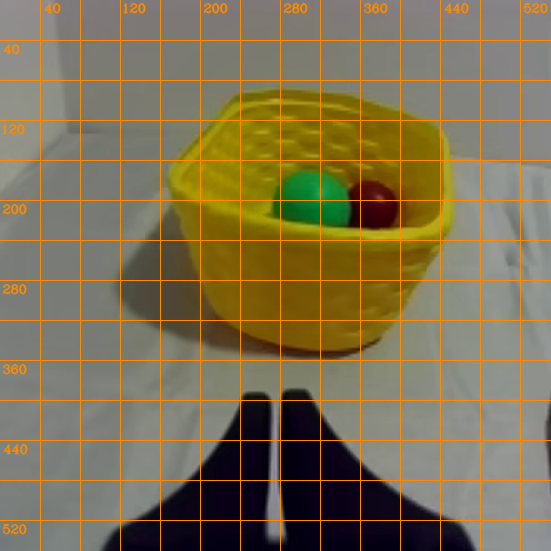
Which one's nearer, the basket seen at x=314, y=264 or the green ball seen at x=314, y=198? basket
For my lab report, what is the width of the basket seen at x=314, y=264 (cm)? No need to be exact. 17
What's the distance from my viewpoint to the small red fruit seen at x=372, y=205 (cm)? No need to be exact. 48
